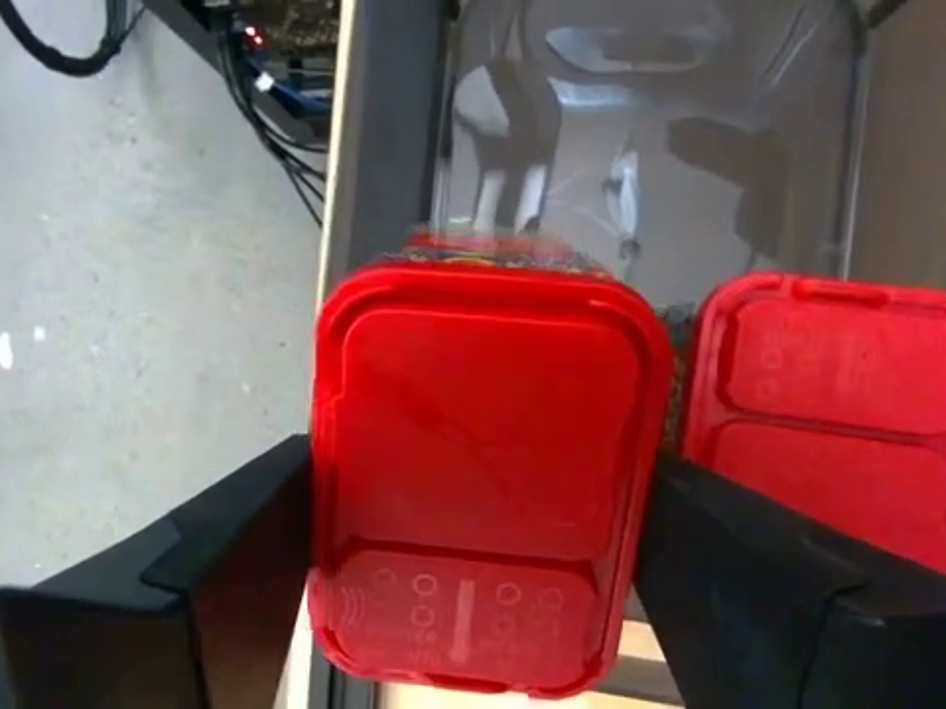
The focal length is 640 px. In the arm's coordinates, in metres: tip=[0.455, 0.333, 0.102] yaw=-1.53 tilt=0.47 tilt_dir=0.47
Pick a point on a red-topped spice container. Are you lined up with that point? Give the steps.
Red-topped spice container: at (472, 473)
Going straight down, the gripper lands at: (465, 472)
Gap right in the image ≈ 0.004 m
Gap up in the image ≈ 0.002 m
Image right, in the arm's axes = (cos(yaw), sin(yaw)) = (cos(-1.53), sin(-1.53)) = (0.041, -0.999)
Image up, in the arm's axes = (-sin(yaw), cos(yaw)) = (0.999, 0.041)
Move = gap right * image right + gap up * image up = 0.004 * (0.041, -0.999) + 0.002 * (0.999, 0.041) = (0.002, -0.004) m
Target = tip + move = (0.455, 0.333) + (0.002, -0.004) = (0.457, 0.329) m
Length of the move = sqrt(0.002^2 + (-0.004)^2) = 0.004 m
Lined up (within 0.02 m)? 0.004 < 0.02, so yes
